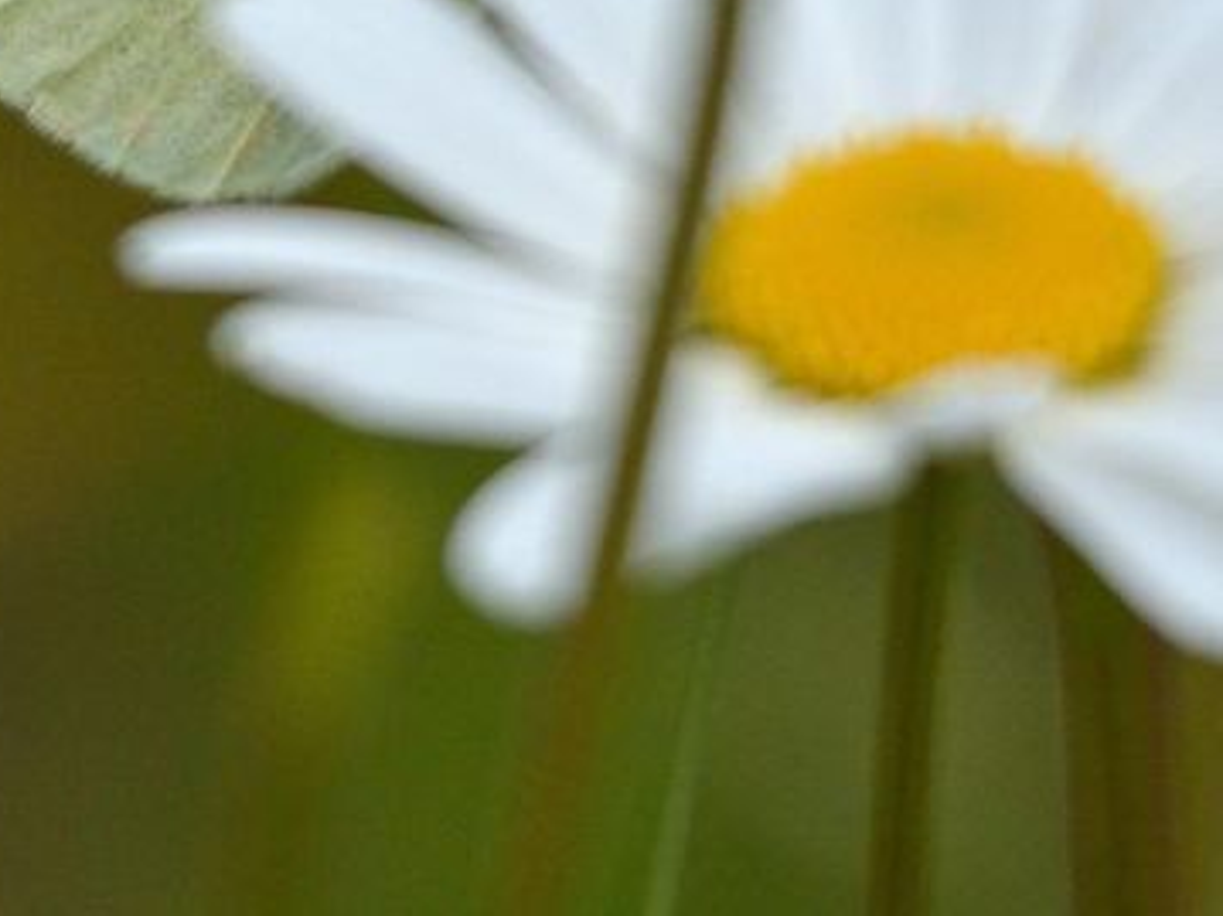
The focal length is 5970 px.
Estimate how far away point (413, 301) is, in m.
0.205
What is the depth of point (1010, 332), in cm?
21.8
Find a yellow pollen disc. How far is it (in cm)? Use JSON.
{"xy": [931, 263], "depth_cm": 22.0}
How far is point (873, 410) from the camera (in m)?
0.212
